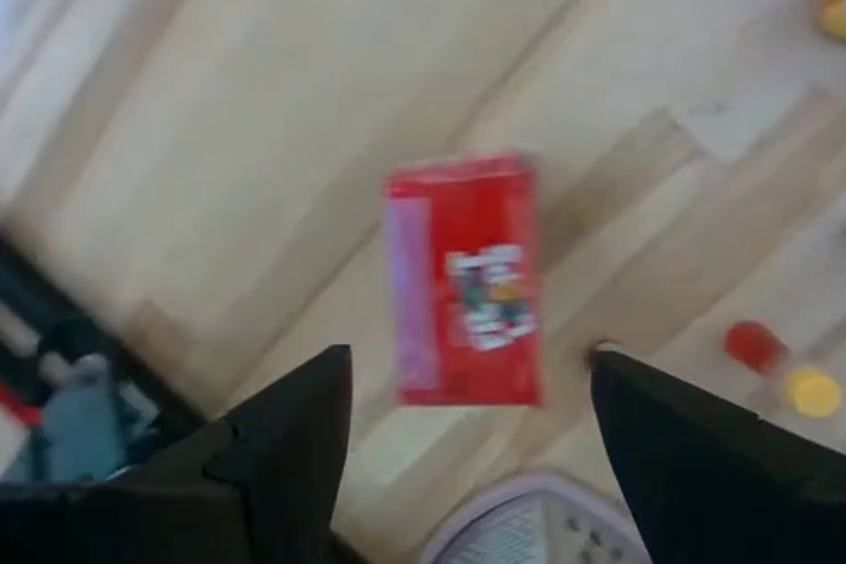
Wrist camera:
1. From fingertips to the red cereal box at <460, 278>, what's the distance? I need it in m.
0.041
